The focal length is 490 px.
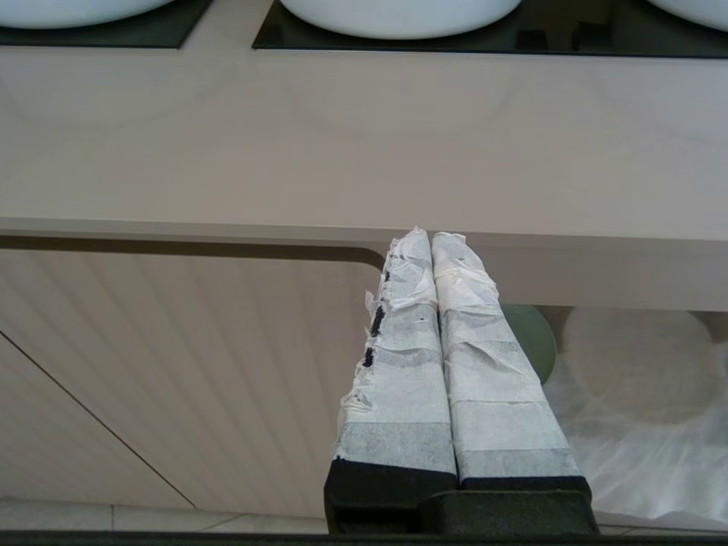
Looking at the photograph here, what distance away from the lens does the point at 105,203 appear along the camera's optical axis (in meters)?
0.393

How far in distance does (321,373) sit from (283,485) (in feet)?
1.361

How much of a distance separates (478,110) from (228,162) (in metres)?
0.227

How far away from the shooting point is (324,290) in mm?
413

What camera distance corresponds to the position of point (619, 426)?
68.3cm

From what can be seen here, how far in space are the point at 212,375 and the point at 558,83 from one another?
469 mm

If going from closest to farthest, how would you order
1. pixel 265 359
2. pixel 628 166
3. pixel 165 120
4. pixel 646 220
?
1. pixel 646 220
2. pixel 628 166
3. pixel 165 120
4. pixel 265 359

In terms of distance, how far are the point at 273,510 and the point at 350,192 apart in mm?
803

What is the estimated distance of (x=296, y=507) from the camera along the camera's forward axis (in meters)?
0.946

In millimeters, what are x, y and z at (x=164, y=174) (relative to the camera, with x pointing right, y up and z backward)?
(-161, 80, -413)

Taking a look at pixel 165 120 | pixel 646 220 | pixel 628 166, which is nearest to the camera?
pixel 646 220

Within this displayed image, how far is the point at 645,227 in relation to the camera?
348 millimetres

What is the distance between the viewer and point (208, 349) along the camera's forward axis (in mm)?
504

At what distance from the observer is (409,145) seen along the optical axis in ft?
1.382

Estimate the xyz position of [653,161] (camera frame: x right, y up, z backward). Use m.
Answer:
(0.240, 0.093, -0.396)

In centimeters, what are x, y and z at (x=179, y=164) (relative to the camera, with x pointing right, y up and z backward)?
(-15.3, 9.0, -42.1)

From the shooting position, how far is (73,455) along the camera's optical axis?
2.637ft

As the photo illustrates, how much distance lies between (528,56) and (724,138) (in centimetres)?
20.4

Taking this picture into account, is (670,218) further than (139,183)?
No

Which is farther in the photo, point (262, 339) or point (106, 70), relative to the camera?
point (106, 70)

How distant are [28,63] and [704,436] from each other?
0.962 meters

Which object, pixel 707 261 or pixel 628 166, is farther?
pixel 628 166

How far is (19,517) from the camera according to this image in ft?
3.554
